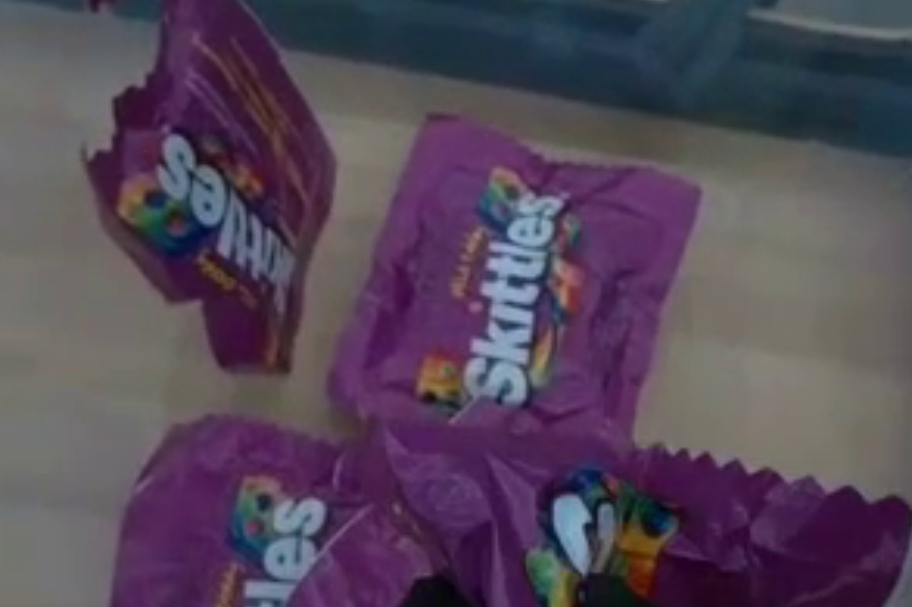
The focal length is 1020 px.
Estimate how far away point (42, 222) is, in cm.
25.2
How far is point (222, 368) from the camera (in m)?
0.226
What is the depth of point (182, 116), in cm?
18.2
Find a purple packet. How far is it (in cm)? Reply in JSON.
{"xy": [527, 250], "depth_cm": 24.2}
